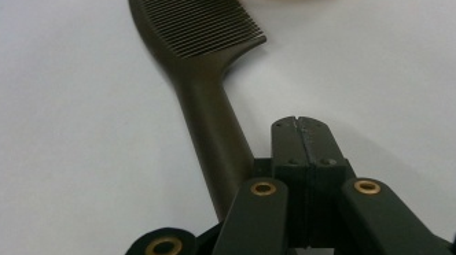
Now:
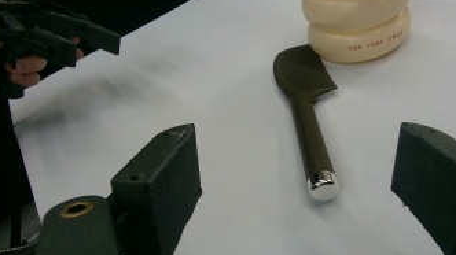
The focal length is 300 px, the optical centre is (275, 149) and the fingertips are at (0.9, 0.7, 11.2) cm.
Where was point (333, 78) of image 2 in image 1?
[257, 22]
